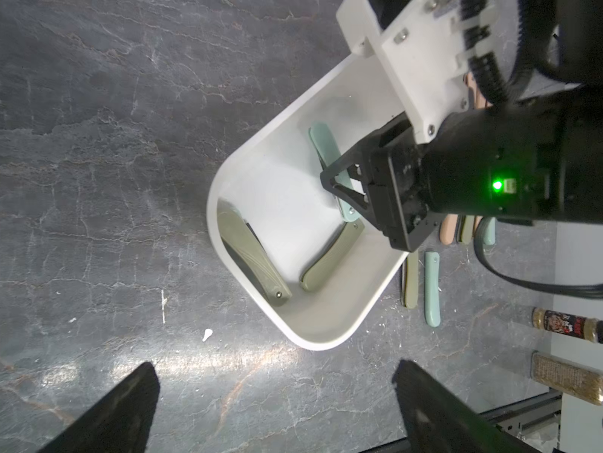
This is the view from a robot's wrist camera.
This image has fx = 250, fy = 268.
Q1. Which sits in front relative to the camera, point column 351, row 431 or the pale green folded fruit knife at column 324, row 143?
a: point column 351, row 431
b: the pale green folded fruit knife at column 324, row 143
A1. b

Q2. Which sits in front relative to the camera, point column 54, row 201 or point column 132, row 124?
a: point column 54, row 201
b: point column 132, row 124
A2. a

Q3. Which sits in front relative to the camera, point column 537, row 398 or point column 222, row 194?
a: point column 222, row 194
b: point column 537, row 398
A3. a

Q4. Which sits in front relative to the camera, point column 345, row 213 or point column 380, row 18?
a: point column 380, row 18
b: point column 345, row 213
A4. a

